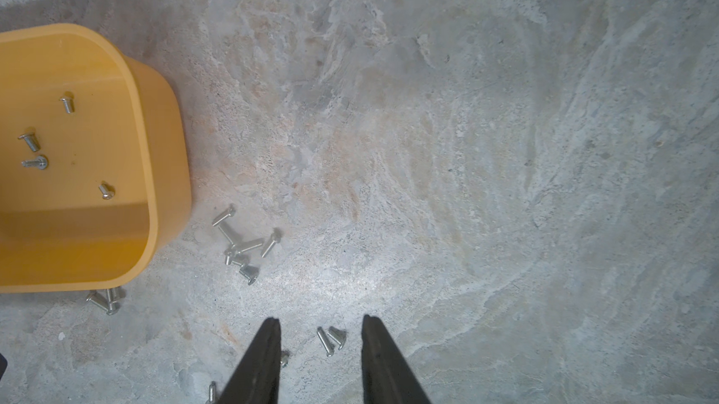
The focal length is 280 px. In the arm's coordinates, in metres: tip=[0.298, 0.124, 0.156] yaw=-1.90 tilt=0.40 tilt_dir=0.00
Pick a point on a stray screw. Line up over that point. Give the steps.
Stray screw: pixel (320, 333)
Going straight down, the gripper lands at: (347, 216)
Gap right in the image ≈ -0.021 m
Gap up in the image ≈ -0.099 m
Image right, in the arm's axes = (cos(yaw), sin(yaw)) = (cos(-1.90), sin(-1.90)) = (-0.323, -0.946)
Image up, in the arm's axes = (-sin(yaw), cos(yaw)) = (0.946, -0.323)
Move = gap right · image right + gap up · image up = -0.021 · (-0.323, -0.946) + (-0.099) · (0.946, -0.323) = (-0.087, 0.052) m
Goal = tip + move = (0.298, 0.124) + (-0.087, 0.052) = (0.211, 0.176) m
Length of the move = √((-0.087)² + 0.052²) = 0.101 m
Lined up before moving (within 0.02 m)? 0.101 ≥ 0.02, so no
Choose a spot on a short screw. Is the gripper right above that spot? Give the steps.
Short screw: pixel (67, 98)
Going straight down, the gripper lands at: (347, 216)
Gap right in the image ≈ -0.246 m
Gap up in the image ≈ 0.092 m
Image right, in the arm's axes = (cos(yaw), sin(yaw)) = (cos(-1.90), sin(-1.90)) = (-0.323, -0.946)
Image up, in the arm's axes = (-sin(yaw), cos(yaw)) = (0.946, -0.323)
Move = gap right · image right + gap up · image up = -0.246 · (-0.323, -0.946) + 0.092 · (0.946, -0.323) = (0.166, 0.203) m
Goal = tip + move = (0.298, 0.124) + (0.166, 0.203) = (0.464, 0.327) m
Length of the move = √(0.166² + 0.203²) = 0.262 m
Lined up (within 0.02 m)? 0.262 ≥ 0.02, so no
